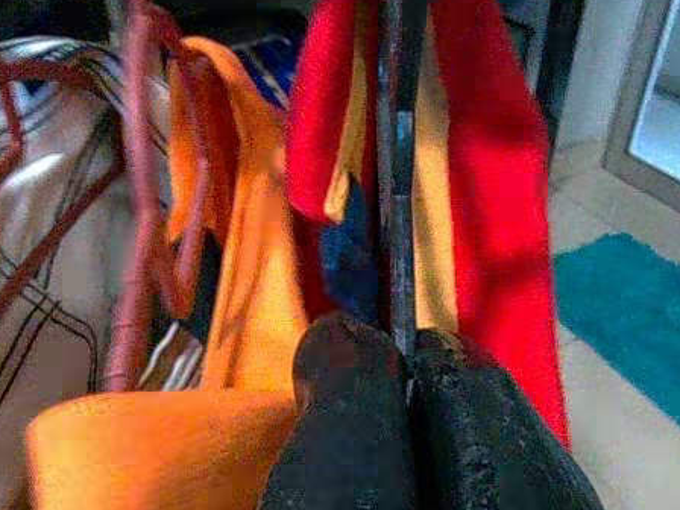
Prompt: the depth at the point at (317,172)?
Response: Its depth is about 11.9 cm.

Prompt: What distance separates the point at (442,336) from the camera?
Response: I'd say 9.1 cm.

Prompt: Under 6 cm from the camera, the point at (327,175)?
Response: no

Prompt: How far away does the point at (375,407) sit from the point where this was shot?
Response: Looks like 6.8 cm.

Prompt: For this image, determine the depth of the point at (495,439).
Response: About 6.4 cm from the camera.

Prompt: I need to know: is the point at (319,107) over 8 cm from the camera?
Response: yes

